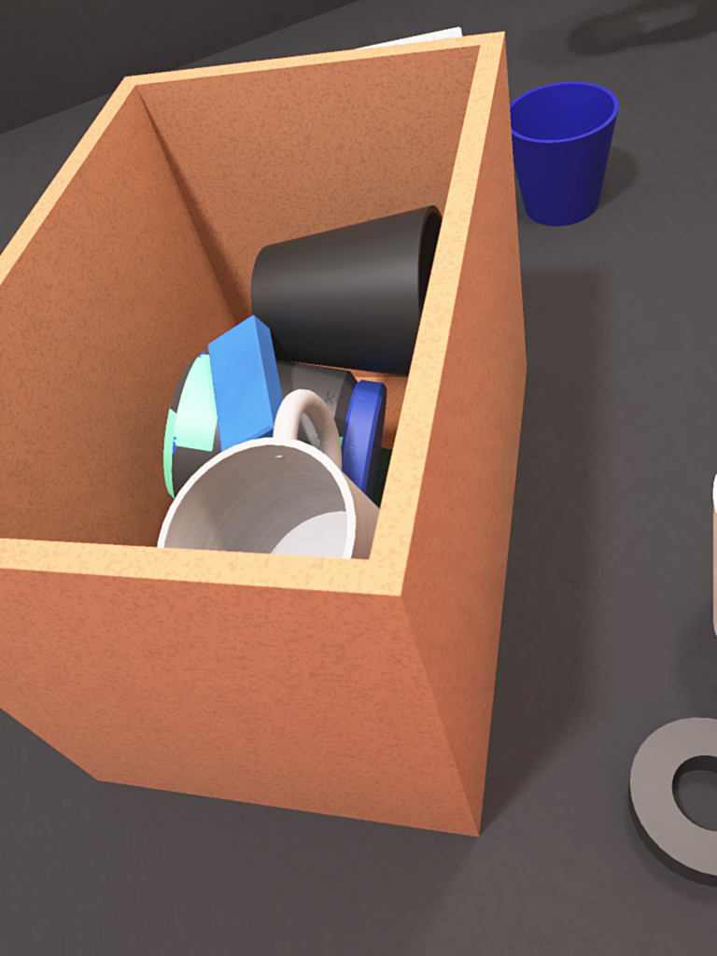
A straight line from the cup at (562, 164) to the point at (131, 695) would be 0.471 meters long.
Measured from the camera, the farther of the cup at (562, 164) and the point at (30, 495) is the cup at (562, 164).
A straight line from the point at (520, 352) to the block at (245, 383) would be 0.202 meters long.
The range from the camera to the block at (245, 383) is 0.376 meters.
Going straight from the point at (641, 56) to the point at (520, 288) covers 0.423 meters.
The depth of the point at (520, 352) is 0.506 meters.
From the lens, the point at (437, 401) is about 0.251 meters away.
